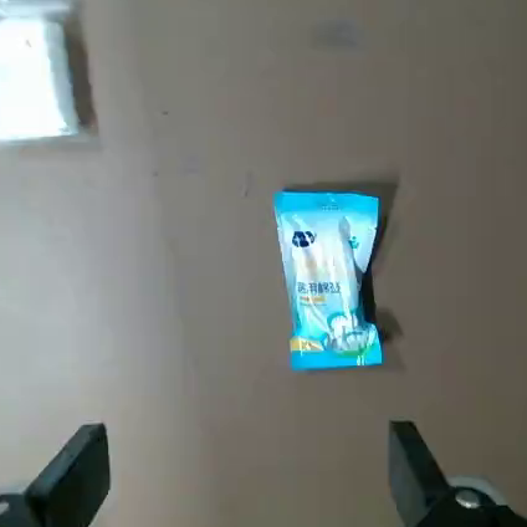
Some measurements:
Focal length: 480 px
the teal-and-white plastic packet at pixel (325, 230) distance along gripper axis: 29 centimeters.
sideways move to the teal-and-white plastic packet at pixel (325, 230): Right 5 centimeters.
